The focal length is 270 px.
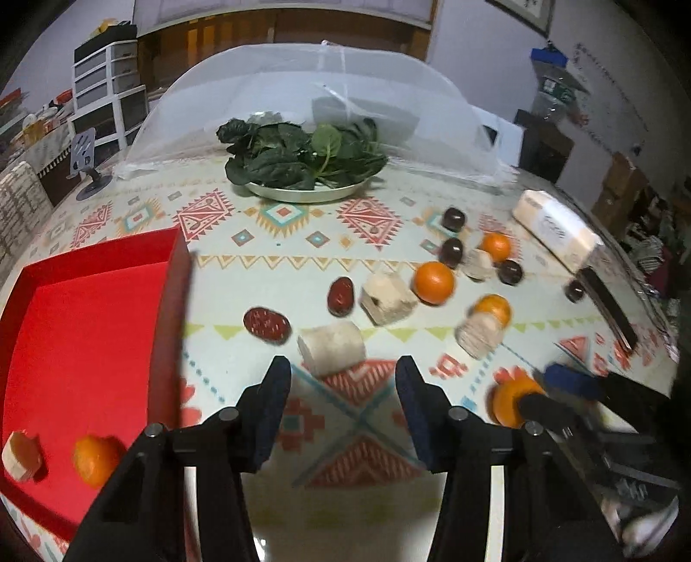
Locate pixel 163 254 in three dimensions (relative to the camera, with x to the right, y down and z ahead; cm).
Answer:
(-15.7, -3.3, 19.1)

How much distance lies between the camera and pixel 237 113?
1.243ft

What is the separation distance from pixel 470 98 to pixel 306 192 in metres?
1.504

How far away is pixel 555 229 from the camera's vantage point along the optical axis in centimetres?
29.0

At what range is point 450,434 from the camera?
0.069 metres

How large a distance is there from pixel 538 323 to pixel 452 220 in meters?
0.149

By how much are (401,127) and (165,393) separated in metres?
0.431

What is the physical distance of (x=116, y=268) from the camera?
7.12 inches

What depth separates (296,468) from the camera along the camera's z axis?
0.398ft

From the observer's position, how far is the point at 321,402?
150mm

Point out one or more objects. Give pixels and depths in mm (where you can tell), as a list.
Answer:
- red tray [90, 311]
- pale roll [331, 346]: 143 mm
- pale chunk [21, 454]

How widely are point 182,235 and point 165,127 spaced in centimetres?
31.8

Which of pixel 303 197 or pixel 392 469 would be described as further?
pixel 303 197

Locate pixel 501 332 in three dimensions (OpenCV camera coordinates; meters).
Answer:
(0.117, 0.029, 0.170)

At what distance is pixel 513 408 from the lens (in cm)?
13.2

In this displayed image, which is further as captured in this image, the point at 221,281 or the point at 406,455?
the point at 221,281

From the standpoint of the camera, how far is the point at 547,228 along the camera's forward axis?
30.1 centimetres

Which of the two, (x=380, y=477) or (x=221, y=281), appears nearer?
(x=380, y=477)
